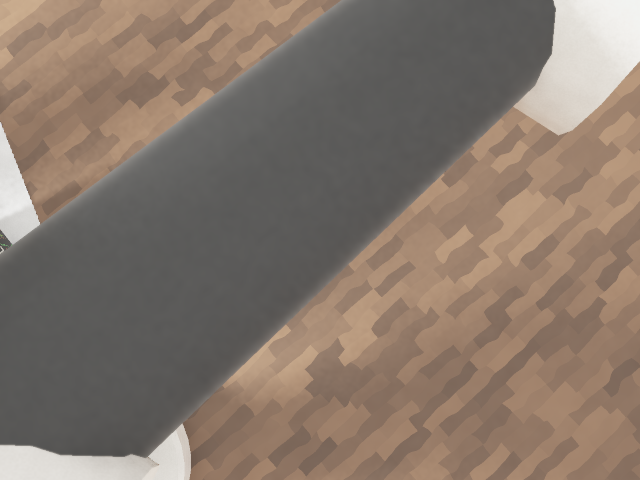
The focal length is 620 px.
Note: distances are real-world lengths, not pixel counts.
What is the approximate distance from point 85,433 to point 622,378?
1.579ft

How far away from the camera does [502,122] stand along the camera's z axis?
1.820 ft

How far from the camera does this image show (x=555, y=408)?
1.719ft

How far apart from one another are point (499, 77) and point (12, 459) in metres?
0.213

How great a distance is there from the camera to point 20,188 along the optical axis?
1.766ft

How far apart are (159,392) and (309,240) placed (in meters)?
0.068

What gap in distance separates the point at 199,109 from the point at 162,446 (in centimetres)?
33.6

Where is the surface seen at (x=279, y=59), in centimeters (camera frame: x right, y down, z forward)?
(-1.5, -6.7, 22.9)

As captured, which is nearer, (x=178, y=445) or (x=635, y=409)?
(x=178, y=445)

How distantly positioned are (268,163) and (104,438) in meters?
0.097

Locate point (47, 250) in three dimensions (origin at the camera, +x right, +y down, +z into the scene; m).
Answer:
(-0.083, 0.003, 0.189)

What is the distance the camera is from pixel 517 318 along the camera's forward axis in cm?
53.3

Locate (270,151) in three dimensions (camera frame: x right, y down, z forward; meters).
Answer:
(-0.016, -0.029, 0.205)

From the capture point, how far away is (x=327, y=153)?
209 millimetres

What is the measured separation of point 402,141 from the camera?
0.223m

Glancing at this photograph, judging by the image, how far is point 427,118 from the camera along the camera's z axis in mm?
228

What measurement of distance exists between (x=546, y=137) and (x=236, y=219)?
0.433 metres

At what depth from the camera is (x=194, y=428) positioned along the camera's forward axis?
1.695 feet

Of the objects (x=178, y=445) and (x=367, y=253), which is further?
(x=367, y=253)

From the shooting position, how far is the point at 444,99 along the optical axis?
0.231 metres
